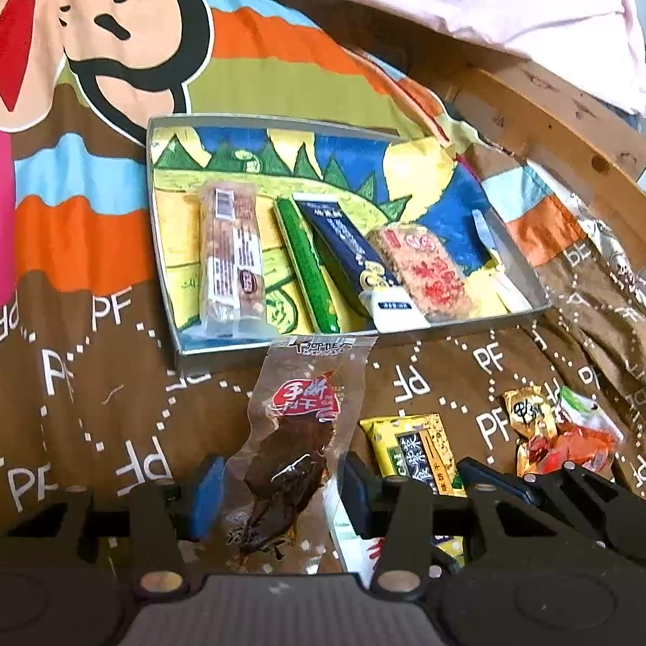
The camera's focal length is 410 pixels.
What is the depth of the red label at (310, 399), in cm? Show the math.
Physical span ≈ 2.7 cm
Opposite edges: (272, 407), (335, 395)
Span in the image = √((335 - 272)² + (407 - 395)²) = 64 px
Depth = focal length × physical span / span in the image = 410 × 2.7 / 64 = 17.3 cm
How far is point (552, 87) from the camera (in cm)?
40.5
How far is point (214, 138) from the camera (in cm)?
34.3
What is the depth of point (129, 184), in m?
0.285
